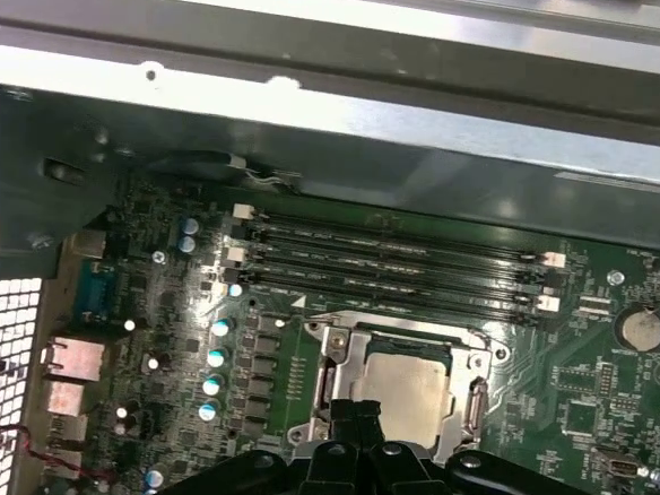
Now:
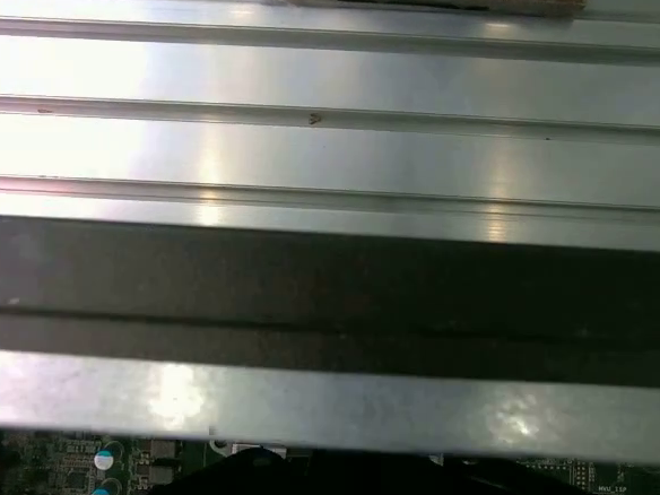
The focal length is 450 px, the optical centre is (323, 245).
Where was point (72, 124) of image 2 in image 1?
hidden
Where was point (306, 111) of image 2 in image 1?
hidden
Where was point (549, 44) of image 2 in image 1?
[616, 24]
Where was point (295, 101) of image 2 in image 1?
hidden
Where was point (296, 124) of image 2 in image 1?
hidden
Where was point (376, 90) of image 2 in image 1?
hidden
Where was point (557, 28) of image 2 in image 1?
[625, 11]
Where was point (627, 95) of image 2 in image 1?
out of view
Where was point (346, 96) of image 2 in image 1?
hidden
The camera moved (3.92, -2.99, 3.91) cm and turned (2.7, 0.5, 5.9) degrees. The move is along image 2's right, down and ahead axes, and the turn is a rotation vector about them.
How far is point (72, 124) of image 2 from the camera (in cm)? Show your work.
In image 1: hidden, so can't triangulate
Depth by eye ≈ 21.7 cm
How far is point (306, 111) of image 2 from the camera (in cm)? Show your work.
In image 1: hidden, so can't triangulate
Depth by eye ≈ 22.2 cm
